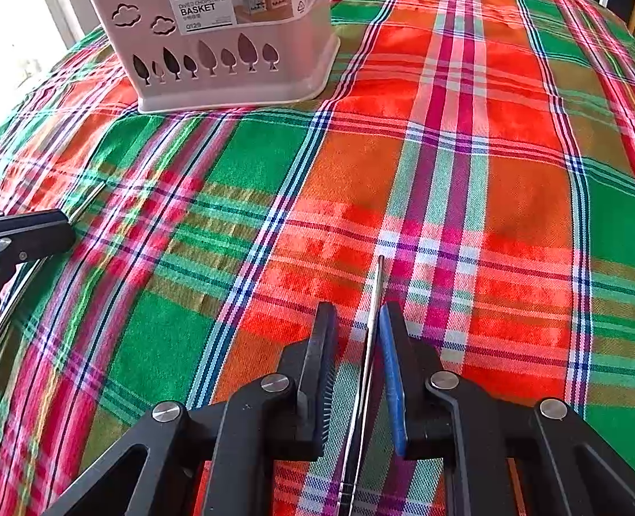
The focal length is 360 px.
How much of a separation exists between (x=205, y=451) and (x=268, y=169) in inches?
5.34

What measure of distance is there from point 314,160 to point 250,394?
124mm

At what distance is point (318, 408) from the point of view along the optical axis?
3.04 inches

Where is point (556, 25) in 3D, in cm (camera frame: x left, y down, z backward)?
(-23.0, -22.4, -23.1)

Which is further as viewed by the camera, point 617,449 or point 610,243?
point 610,243

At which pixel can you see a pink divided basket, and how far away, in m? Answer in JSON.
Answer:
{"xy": [219, 29], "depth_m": 0.165}

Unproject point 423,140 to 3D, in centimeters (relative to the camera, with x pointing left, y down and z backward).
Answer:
(-5.3, -5.8, -16.5)

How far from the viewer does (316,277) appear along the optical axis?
140mm

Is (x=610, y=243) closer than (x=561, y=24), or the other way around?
(x=610, y=243)

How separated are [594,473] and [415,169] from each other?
0.468 feet

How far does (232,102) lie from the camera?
208mm

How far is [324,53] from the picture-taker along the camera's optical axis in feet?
0.675

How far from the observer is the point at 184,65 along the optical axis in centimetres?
19.1

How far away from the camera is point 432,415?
72 millimetres

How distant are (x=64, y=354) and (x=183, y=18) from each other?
0.191 m

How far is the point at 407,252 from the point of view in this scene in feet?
0.455

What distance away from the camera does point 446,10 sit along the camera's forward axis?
0.251m

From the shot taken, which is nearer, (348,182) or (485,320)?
(485,320)
